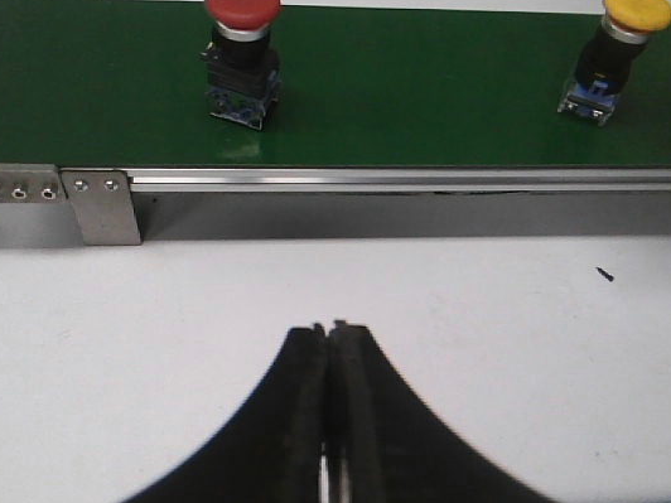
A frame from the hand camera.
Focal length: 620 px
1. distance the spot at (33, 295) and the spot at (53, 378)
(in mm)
55 millimetres
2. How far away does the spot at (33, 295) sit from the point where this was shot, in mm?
356 millimetres
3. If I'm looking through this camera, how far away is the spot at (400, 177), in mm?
354 millimetres
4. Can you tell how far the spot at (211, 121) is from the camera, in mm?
354 millimetres
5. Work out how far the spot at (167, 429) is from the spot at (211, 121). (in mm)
170 millimetres
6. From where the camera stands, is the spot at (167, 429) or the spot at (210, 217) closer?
the spot at (167, 429)
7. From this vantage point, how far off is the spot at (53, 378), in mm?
331 millimetres
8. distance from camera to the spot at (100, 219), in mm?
358 millimetres
